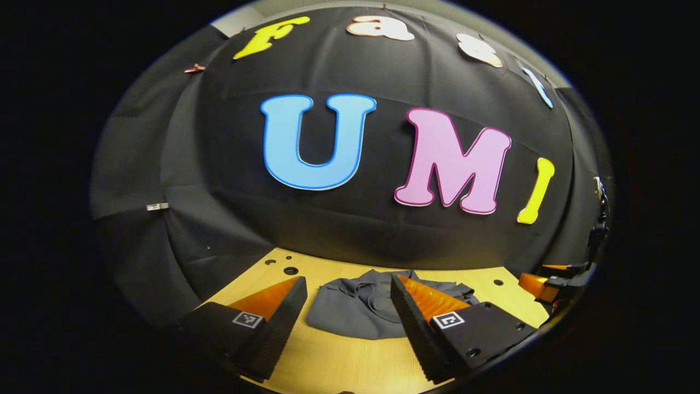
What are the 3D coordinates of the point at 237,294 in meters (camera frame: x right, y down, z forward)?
(-0.327, 0.306, 0.362)

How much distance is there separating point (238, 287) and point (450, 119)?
0.81 meters

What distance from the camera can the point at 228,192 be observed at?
53.3 cm

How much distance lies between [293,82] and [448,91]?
1.411ft

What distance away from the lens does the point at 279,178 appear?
46.9cm

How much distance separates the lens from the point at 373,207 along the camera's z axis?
1.556 ft

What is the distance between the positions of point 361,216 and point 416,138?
285mm

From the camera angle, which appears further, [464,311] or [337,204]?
[337,204]

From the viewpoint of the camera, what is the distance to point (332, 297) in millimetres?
415

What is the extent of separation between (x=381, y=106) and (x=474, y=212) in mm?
423

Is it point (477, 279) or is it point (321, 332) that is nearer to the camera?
point (321, 332)

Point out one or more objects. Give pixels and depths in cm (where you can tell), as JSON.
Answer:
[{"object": "wooden table", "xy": [339, 361]}, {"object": "dark grey collared garment", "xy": [355, 306], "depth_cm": 38.6}]

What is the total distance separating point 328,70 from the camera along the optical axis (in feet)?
1.16

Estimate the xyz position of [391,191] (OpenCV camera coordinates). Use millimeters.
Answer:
(109, -30, 445)

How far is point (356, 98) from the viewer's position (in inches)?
14.62

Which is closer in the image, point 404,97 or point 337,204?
point 404,97

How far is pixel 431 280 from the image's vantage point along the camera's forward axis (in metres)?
0.50

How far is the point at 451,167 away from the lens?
392mm
